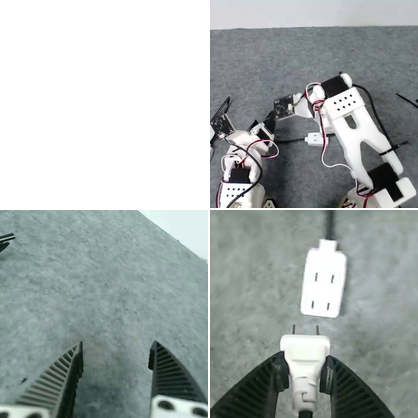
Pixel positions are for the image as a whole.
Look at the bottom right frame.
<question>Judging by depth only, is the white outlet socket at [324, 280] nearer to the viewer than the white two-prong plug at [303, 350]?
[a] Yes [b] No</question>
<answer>[b] No</answer>
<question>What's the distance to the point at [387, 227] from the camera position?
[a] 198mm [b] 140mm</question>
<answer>[a] 198mm</answer>
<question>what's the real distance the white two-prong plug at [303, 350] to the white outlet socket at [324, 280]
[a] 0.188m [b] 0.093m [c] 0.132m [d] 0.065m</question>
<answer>[b] 0.093m</answer>
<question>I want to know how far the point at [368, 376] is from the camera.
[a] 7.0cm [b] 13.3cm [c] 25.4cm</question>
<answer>[c] 25.4cm</answer>
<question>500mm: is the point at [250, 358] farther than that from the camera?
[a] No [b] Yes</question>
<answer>[a] No</answer>
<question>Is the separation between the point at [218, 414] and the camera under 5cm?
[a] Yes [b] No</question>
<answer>[b] No</answer>
